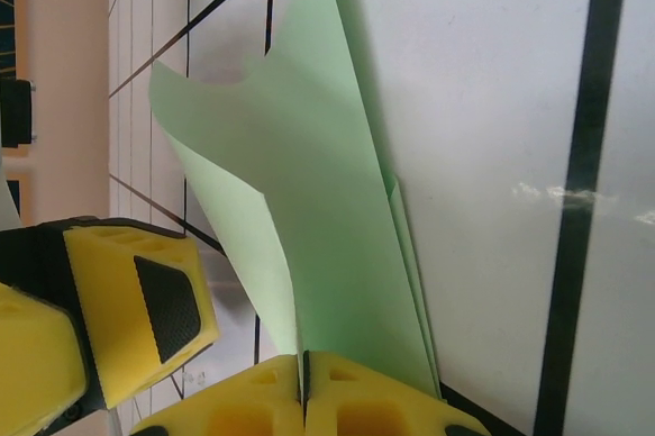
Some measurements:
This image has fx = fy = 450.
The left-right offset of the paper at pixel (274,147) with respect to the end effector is 8 mm left.
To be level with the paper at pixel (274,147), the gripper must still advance 56 mm.
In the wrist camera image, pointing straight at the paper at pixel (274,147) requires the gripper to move up.
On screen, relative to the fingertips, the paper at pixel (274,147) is higher.
